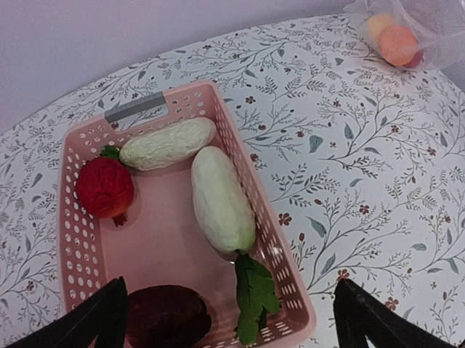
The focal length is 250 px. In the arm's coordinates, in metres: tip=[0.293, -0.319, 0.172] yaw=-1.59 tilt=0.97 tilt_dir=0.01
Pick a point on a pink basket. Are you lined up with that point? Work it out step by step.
Pink basket: at (160, 248)
Where the gripper would land if lowered straight down: (238, 299)
Offset right in the image ≈ -0.091 m
Offset up in the image ≈ 0.056 m
Image right, in the arm's axes = (cos(yaw), sin(yaw)) = (cos(-1.59), sin(-1.59)) = (-0.019, -1.000)
Image up, in the arm's axes = (-sin(yaw), cos(yaw)) = (1.000, -0.019)
Move = offset right × image right + offset up × image up = -0.091 × (-0.019, -1.000) + 0.056 × (1.000, -0.019) = (0.058, 0.090) m
Target = tip + move = (0.293, -0.319) + (0.058, 0.090) = (0.351, -0.229) m
Length of the move = √(0.058² + 0.090²) = 0.107 m
Lined up (within 0.02 m)? 0.107 ≥ 0.02, so no
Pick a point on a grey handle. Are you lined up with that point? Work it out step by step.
Grey handle: at (154, 101)
Where the gripper would land if lowered straight down: (238, 299)
Offset right in the image ≈ -0.098 m
Offset up in the image ≈ 0.215 m
Image right, in the arm's axes = (cos(yaw), sin(yaw)) = (cos(-1.59), sin(-1.59)) = (-0.019, -1.000)
Image up, in the arm's axes = (-sin(yaw), cos(yaw)) = (1.000, -0.019)
Move = offset right × image right + offset up × image up = -0.098 × (-0.019, -1.000) + 0.215 × (1.000, -0.019) = (0.217, 0.094) m
Target = tip + move = (0.293, -0.319) + (0.217, 0.094) = (0.510, -0.225) m
Length of the move = √(0.217² + 0.094²) = 0.236 m
Lined up (within 0.02 m)? 0.236 ≥ 0.02, so no
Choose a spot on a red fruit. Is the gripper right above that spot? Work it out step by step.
Red fruit: at (104, 185)
Where the gripper would land if lowered straight down: (238, 299)
Offset right in the image ≈ -0.143 m
Offset up in the image ≈ 0.108 m
Image right, in the arm's axes = (cos(yaw), sin(yaw)) = (cos(-1.59), sin(-1.59)) = (-0.019, -1.000)
Image up, in the arm's axes = (-sin(yaw), cos(yaw)) = (1.000, -0.019)
Move = offset right × image right + offset up × image up = -0.143 × (-0.019, -1.000) + 0.108 × (1.000, -0.019) = (0.111, 0.141) m
Target = tip + move = (0.293, -0.319) + (0.111, 0.141) = (0.404, -0.178) m
Length of the move = √(0.111² + 0.141²) = 0.179 m
Lined up (within 0.02 m)? 0.179 ≥ 0.02, so no
